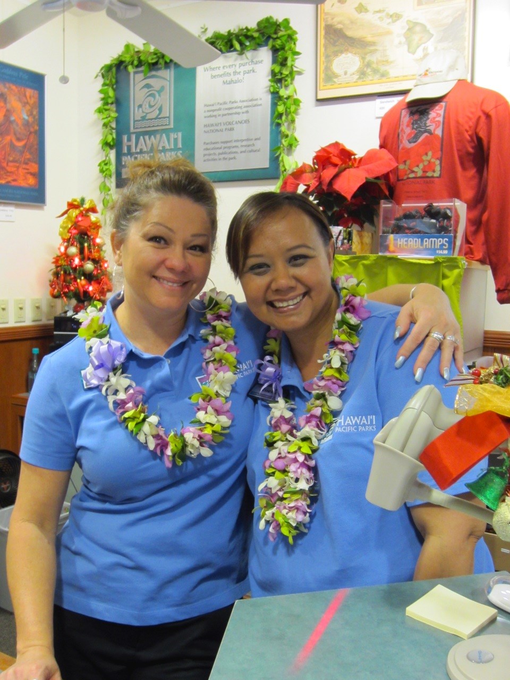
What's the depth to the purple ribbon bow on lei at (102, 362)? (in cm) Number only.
201.2
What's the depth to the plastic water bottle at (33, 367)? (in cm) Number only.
386.7
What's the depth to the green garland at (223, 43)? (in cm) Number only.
369.6
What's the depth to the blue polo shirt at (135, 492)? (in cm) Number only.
197.5
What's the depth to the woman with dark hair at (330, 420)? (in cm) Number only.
190.4
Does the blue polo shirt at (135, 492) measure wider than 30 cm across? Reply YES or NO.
YES
